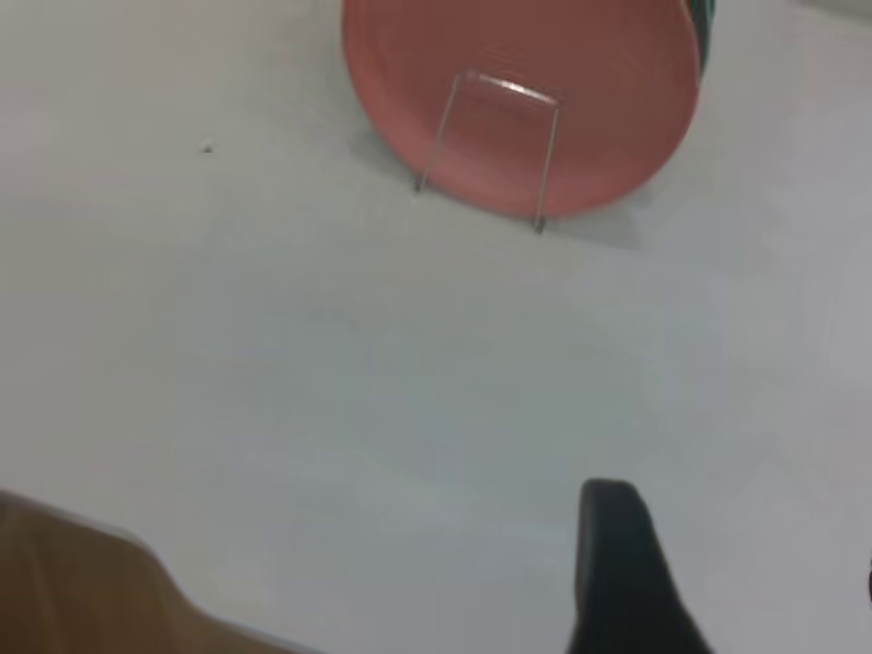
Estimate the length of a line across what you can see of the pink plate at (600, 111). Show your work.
True size ≈ 20.2 cm
Edges: (367, 115), (692, 115)
Size in pixels = 692 − 367 = 325 px
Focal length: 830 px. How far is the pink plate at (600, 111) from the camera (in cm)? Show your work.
Distance from the camera = focal length × true size / size in pixels = 830 × 20.2 / 325 = 51.6 cm
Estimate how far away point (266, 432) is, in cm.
44.7
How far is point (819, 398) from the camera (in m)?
0.501
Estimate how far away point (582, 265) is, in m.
0.530
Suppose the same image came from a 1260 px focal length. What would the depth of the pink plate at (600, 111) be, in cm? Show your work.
Distance from the camera = focal length × true size / size in pixels = 1260 × 20.2 / 325 = 78.3 cm
